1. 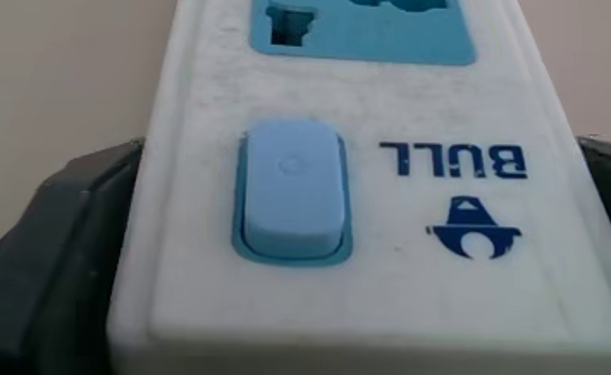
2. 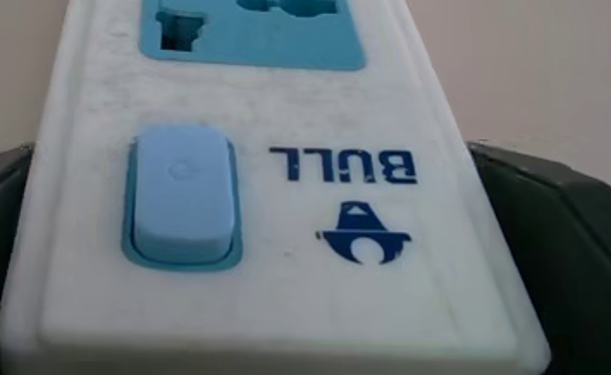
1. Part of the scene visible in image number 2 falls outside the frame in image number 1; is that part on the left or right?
Right.
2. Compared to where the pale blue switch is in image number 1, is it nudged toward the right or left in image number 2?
Left.
